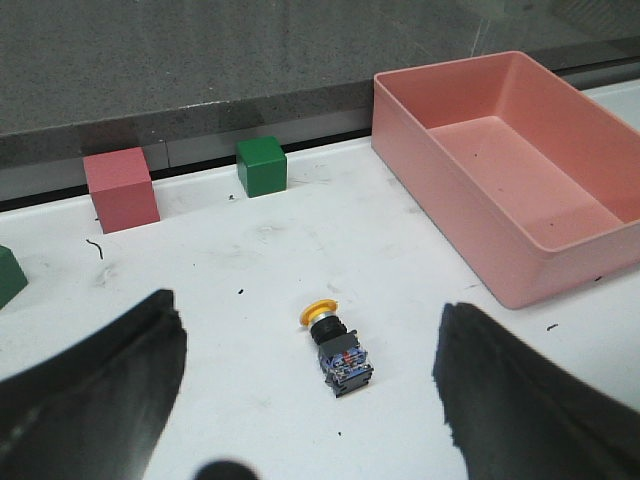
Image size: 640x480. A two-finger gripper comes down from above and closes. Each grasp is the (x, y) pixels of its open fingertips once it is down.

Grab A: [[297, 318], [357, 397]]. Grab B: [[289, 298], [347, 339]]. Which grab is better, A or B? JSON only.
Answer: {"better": "A", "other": "finger_hits_object"}

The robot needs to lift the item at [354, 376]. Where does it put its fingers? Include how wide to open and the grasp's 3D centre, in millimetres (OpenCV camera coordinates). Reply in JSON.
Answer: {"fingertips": [[304, 362], [365, 339]], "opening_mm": 60, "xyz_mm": [13, 118, 436]}

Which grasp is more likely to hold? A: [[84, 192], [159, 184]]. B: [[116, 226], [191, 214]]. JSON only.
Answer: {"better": "A", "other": "misses"}

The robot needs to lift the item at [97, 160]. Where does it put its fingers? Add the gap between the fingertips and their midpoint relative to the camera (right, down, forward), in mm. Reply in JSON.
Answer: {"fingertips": [[82, 199], [161, 182]], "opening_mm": 80, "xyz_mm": [-212, -29, 528]}

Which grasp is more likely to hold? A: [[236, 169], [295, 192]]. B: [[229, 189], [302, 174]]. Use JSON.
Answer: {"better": "B", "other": "finger_hits_object"}

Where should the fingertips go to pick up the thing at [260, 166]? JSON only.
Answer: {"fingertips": [[232, 177], [288, 165]]}

